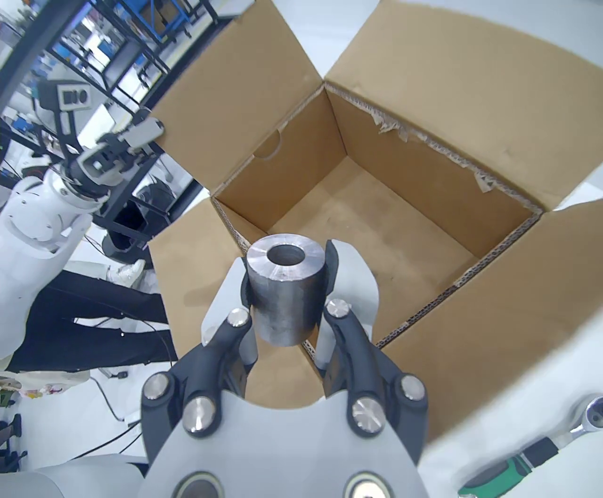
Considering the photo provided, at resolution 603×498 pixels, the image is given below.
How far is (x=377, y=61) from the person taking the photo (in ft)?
0.916

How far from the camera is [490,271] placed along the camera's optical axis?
0.176 meters

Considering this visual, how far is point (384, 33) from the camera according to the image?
0.279 metres

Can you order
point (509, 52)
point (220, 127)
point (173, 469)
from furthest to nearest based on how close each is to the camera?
point (220, 127) > point (509, 52) > point (173, 469)

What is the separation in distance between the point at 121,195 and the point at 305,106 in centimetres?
61.0

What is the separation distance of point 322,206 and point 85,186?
374 mm

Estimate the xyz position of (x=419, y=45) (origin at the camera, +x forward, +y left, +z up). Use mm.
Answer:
(252, -149, 243)

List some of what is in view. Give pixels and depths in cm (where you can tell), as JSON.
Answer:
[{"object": "chunky metal cylinder", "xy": [284, 294], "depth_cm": 10.0}, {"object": "ratchet", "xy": [589, 418]}]

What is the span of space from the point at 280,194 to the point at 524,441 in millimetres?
476

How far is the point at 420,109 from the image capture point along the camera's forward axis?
0.243 meters

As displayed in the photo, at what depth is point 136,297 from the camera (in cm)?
82.3

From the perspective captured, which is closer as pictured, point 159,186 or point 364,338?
point 364,338

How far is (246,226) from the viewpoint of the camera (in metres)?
0.384

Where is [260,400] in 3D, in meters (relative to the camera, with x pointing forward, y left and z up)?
(0.218, 0.034, -0.146)

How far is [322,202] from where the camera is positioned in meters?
0.446

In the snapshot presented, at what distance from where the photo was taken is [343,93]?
0.307m

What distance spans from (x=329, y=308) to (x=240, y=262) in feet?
0.168

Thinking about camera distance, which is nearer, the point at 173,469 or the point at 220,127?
the point at 173,469
